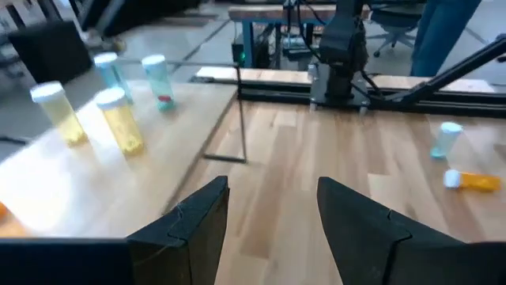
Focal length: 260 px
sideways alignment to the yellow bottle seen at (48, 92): Left: 8 inches
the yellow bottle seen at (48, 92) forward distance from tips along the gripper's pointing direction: 6 inches
